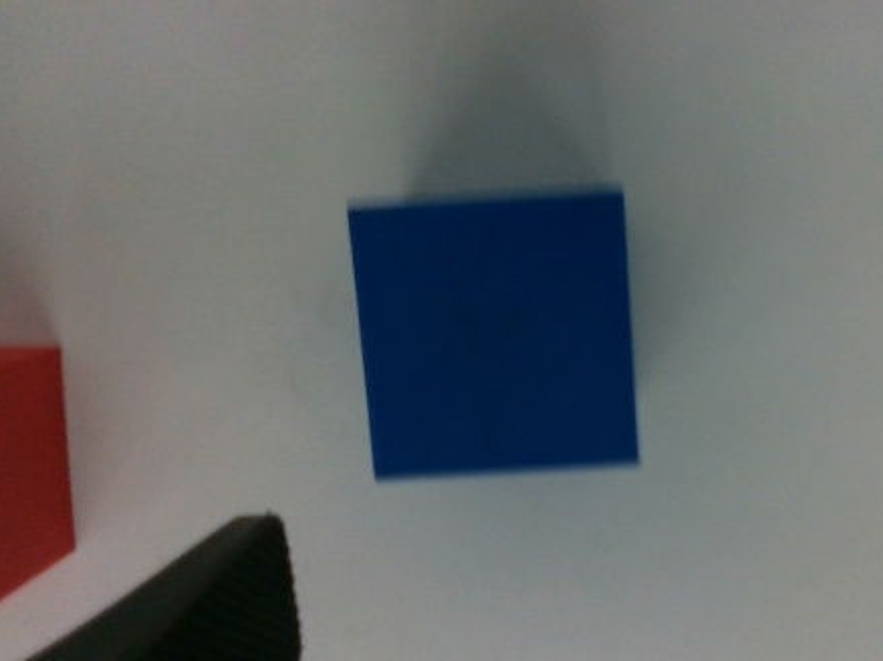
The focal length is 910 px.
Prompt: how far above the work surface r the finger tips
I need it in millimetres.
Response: Around 95 mm.

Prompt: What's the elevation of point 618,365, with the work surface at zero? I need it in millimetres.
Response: Around 43 mm.

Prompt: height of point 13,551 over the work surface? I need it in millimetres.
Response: Around 17 mm.

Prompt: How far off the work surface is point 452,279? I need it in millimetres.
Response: Around 46 mm.

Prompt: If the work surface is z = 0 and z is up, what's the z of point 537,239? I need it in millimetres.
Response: Around 45 mm.

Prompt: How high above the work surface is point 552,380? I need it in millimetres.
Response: Around 45 mm.

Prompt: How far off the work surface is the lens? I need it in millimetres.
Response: Around 210 mm.

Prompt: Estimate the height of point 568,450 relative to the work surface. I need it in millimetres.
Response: Around 42 mm.

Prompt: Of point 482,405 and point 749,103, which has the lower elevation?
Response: Point 749,103.

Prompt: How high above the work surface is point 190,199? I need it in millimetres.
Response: Around 0 mm.

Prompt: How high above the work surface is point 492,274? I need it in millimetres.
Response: Around 46 mm.

